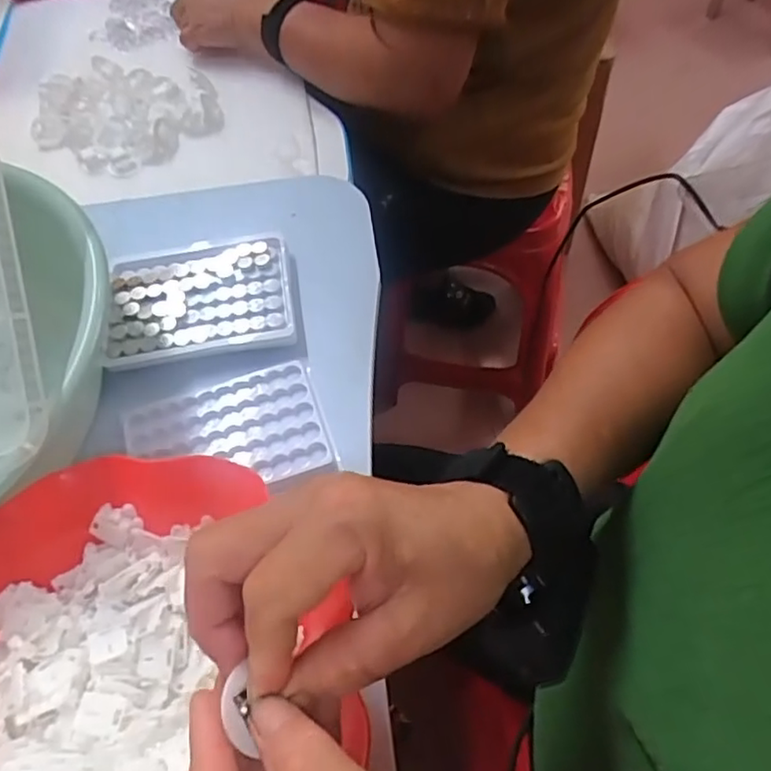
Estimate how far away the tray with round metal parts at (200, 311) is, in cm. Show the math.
Edge pixels: (108, 316), (290, 288)
Physical span ≈ 13.1 cm
Span in the image = √((290 - 108)² + (316 - 288)²) = 184 px
Focal length ≈ 630 px
Distance from the camera = focal length · physical span / span in the image = 630 · 13.1 / 184 = 44.9 cm
